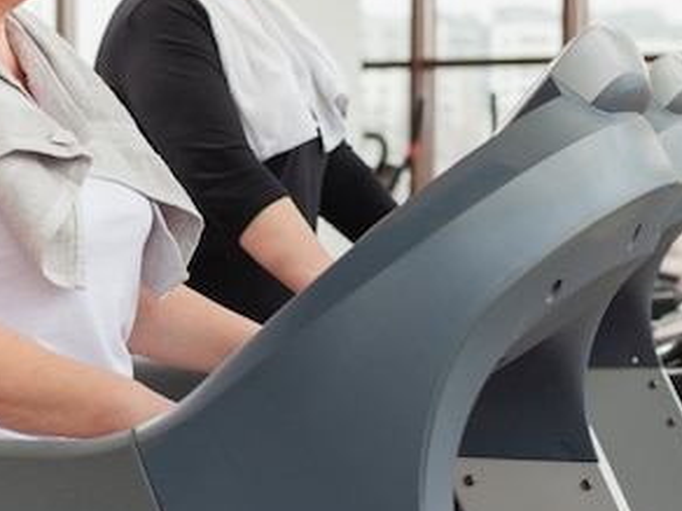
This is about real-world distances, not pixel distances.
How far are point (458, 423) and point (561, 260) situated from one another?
112 millimetres

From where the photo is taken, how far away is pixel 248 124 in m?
2.45

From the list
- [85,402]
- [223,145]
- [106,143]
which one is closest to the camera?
[85,402]

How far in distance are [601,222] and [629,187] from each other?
0.03 meters

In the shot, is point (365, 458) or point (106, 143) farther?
point (106, 143)

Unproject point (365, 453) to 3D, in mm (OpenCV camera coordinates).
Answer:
(13, 108, 1077)

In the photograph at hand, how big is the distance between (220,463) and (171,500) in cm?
4

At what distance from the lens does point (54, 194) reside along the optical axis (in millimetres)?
1397

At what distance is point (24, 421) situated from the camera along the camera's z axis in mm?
1289

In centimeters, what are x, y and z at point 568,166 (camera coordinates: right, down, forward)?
(13, -5, 111)

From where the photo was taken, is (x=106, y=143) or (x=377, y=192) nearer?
(x=106, y=143)

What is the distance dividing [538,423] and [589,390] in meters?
0.36

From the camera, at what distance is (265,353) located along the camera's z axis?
1.09m

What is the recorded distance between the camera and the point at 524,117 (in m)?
1.14

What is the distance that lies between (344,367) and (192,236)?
1.83 ft

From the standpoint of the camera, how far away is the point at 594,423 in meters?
1.85

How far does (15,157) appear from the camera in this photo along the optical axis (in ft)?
4.54

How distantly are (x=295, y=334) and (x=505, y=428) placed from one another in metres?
0.48

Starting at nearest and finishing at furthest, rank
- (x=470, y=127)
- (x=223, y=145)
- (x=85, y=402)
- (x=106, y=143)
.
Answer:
1. (x=85, y=402)
2. (x=106, y=143)
3. (x=223, y=145)
4. (x=470, y=127)

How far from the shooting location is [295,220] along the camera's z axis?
231cm

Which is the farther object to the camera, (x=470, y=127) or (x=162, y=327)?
(x=470, y=127)

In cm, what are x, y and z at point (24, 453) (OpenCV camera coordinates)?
(-18, 11, 112)

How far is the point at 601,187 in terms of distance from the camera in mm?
1123
